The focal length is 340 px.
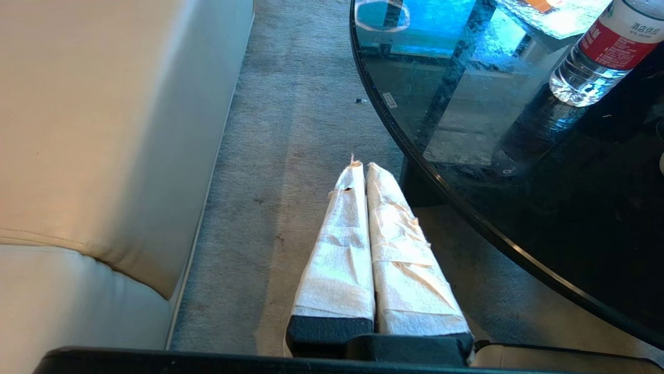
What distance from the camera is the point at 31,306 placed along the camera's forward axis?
285 millimetres

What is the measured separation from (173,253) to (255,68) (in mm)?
739

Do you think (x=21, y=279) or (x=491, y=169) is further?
(x=491, y=169)

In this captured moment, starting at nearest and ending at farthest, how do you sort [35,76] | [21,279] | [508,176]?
[21,279] → [508,176] → [35,76]

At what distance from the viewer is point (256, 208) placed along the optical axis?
81.1 cm

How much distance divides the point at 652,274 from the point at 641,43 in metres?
0.234

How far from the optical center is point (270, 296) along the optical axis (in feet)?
2.342

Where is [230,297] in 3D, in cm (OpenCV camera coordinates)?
(-21.1, 21.7, 70.7)

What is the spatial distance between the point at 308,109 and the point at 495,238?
743 mm

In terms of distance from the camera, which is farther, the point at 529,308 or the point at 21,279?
the point at 529,308

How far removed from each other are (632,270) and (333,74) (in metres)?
0.911

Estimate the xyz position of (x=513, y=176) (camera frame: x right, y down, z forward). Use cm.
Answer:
(20.0, -1.9, 36.8)

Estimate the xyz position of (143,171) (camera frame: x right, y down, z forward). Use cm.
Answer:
(-21.6, -2.6, 38.8)

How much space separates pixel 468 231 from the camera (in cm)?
81.9

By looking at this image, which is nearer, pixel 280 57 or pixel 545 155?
pixel 545 155

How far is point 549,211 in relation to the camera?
1.143 feet

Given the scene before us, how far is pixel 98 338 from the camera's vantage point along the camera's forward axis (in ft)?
1.090

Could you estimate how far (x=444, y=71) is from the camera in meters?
0.448

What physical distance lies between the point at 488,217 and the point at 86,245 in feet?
1.303

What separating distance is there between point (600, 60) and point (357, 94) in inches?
27.78

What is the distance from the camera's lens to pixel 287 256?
0.759 meters

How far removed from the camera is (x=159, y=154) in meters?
0.421

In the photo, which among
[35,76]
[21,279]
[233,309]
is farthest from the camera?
[233,309]
